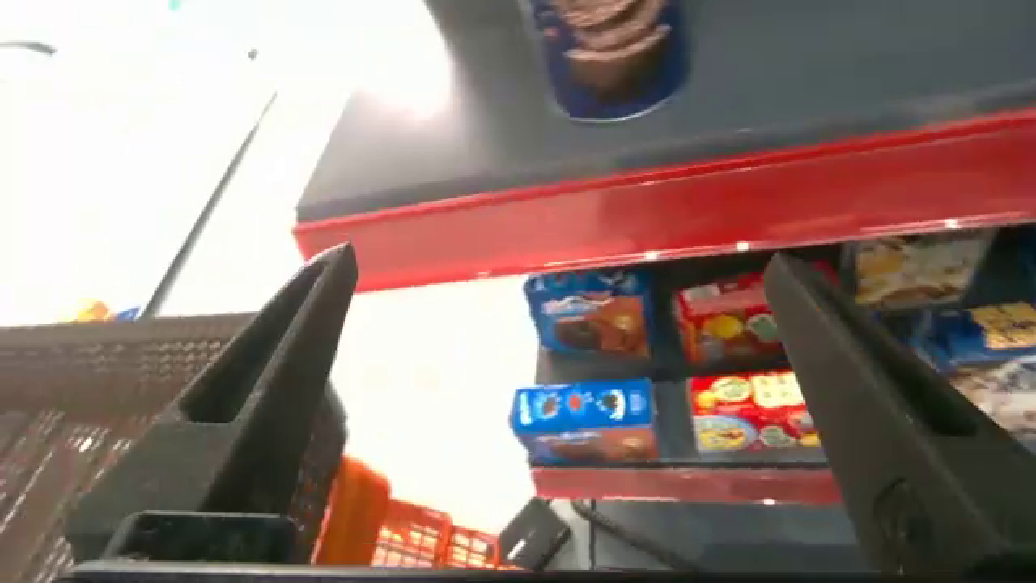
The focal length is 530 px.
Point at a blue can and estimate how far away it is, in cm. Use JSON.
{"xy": [612, 46], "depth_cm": 21.4}
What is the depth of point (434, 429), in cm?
126.9
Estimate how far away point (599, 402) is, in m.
0.51
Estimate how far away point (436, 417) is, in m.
1.29
